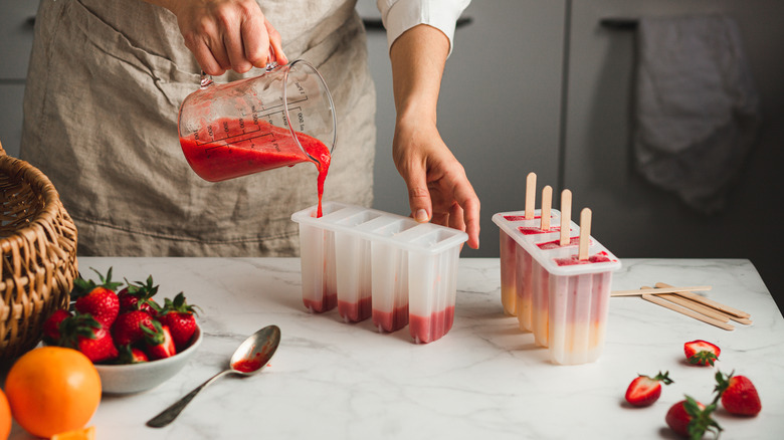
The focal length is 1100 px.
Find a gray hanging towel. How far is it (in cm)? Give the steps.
Position in the image: (693, 106)
Edges: (689, 16), (701, 211)
Apparent span = √((701 − 689)² + (211 − 16)²) = 195 px
True span ≈ 34.9 cm
Depth = focal length × true span / apparent span = 1100 × 34.9 / 195 = 196.9 cm
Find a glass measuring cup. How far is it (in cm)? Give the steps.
Position in the image: (257, 124)
Edges: (181, 140), (334, 107)
Apparent span = √((334 − 181)² + (140 − 107)²) = 157 px
True span ≈ 14.7 cm
Depth = focal length × true span / apparent span = 1100 × 14.7 / 157 = 103.0 cm
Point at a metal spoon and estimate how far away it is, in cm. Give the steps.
Position in the image: (237, 366)
Edges: (150, 426), (279, 333)
Apparent span = √((279 − 150)² + (426 − 333)²) = 159 px
True span ≈ 14.4 cm
Depth = focal length × true span / apparent span = 1100 × 14.4 / 159 = 99.6 cm
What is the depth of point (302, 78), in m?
1.028
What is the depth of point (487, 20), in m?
2.012
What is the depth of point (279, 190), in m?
1.413
